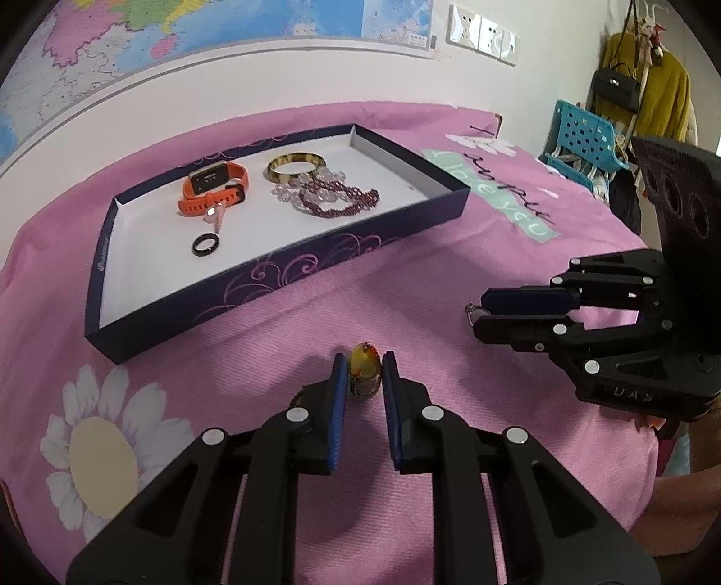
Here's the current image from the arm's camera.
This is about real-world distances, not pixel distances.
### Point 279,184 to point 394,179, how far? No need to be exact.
about 12 centimetres

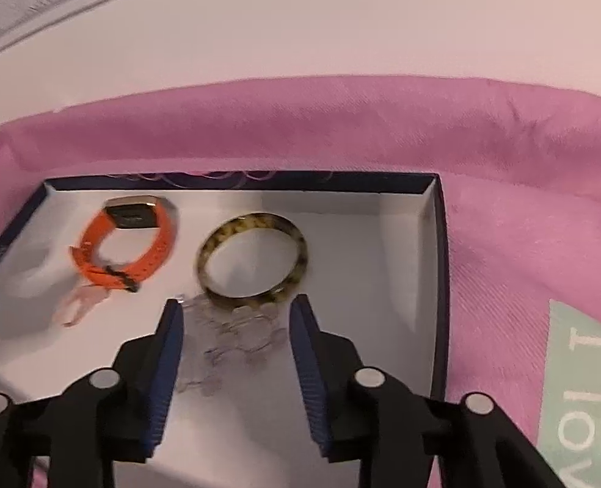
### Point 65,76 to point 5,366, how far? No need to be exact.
about 29 centimetres

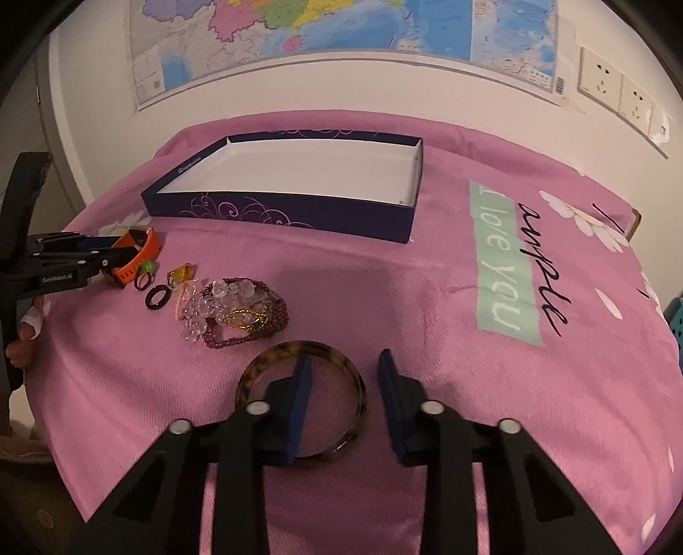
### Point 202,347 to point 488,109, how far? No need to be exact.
about 45 centimetres

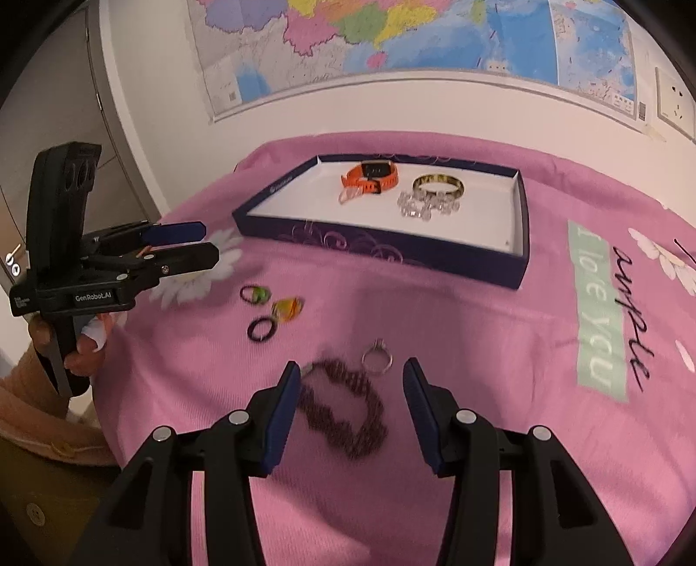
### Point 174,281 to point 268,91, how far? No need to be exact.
about 46 centimetres

